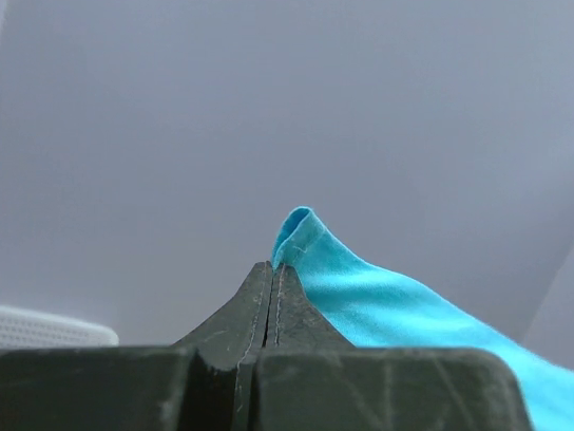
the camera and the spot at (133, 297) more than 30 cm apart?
yes
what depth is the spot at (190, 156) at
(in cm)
71.3 cm
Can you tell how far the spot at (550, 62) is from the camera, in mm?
803 mm
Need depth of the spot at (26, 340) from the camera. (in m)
0.726 m
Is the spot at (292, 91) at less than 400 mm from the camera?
no
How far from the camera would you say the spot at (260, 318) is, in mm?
93 mm
